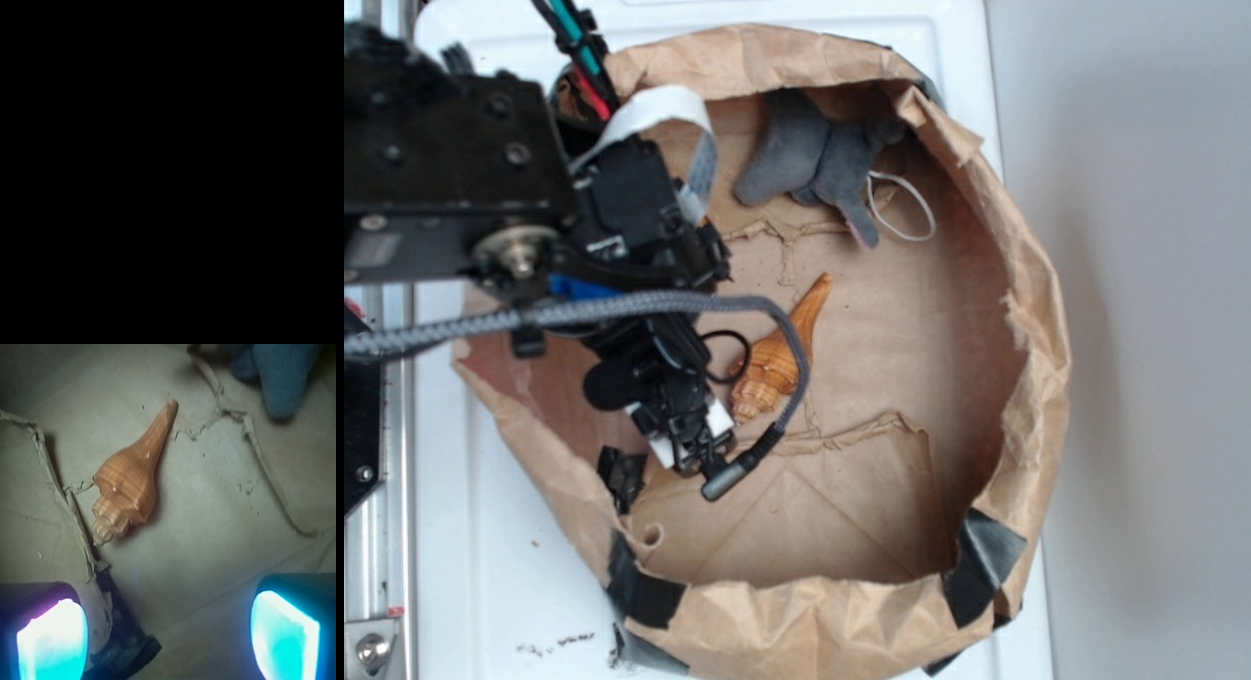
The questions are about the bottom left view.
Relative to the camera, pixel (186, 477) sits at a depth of 13.4 cm.
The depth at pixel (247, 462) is 13.0 cm.
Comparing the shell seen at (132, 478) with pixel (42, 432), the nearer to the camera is the shell seen at (132, 478).
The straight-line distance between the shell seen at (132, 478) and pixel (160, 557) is 4.7 cm.
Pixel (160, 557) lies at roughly 13.1 cm from the camera.
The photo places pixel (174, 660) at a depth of 12.3 cm.
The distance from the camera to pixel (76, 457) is 14.6 cm.
